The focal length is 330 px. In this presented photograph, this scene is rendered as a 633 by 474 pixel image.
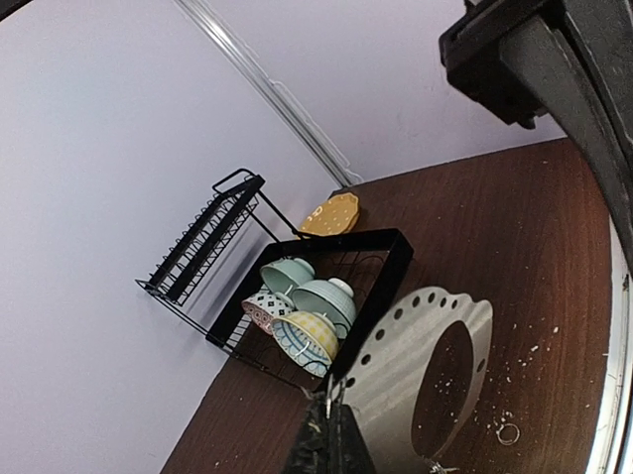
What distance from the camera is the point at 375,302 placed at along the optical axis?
1.506 feet

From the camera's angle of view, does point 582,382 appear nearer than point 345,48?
Yes

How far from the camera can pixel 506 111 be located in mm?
112

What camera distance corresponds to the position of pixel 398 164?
2.774 feet

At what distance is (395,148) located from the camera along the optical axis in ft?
2.645

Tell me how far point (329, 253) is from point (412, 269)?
20.6cm

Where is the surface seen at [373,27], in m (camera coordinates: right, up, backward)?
(0.111, 0.421, -0.573)

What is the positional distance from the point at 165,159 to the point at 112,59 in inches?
11.03

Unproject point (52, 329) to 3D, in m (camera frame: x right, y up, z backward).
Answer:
(-0.510, -0.173, -0.487)

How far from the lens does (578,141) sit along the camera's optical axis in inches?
2.53

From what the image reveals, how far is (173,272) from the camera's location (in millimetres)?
652

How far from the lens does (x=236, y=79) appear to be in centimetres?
79.5

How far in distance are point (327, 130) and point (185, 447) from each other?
0.855 metres

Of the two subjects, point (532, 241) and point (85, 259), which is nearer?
point (532, 241)

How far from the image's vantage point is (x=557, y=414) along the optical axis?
23.8 cm

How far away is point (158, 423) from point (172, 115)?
68.6cm

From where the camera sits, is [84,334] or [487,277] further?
[84,334]
